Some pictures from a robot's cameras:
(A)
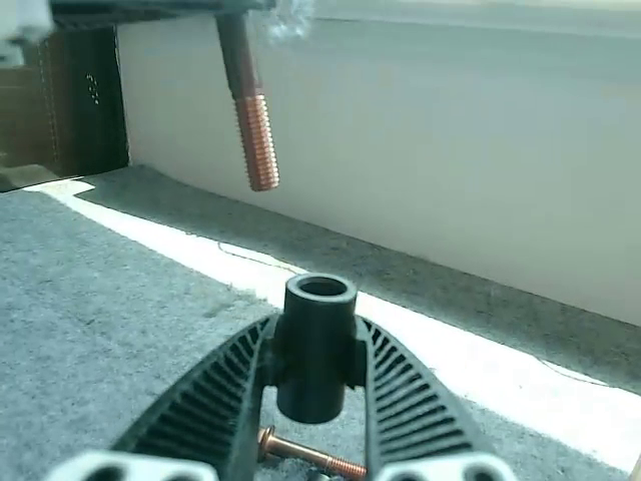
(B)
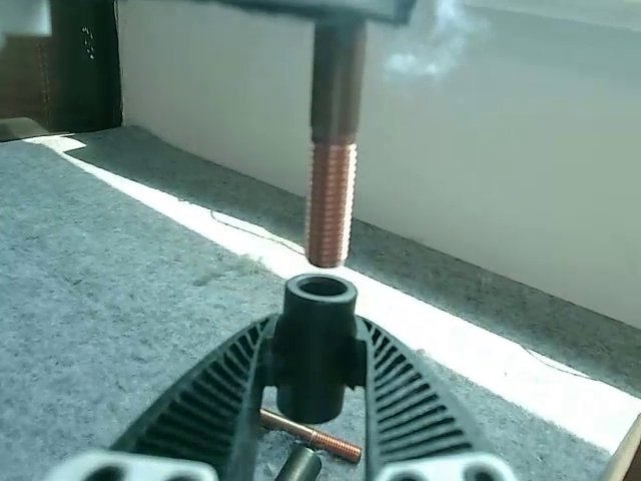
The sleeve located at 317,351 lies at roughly 12 centimeters from the camera.
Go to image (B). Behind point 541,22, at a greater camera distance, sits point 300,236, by 9 centimeters.
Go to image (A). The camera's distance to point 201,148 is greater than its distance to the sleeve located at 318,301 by 56 centimeters.
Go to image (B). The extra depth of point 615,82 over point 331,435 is 11 centimeters.
